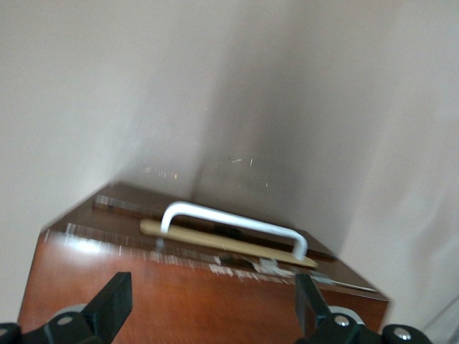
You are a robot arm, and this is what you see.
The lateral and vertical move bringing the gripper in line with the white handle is 0.045 m left and 0.018 m up.
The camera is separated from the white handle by 0.282 m.
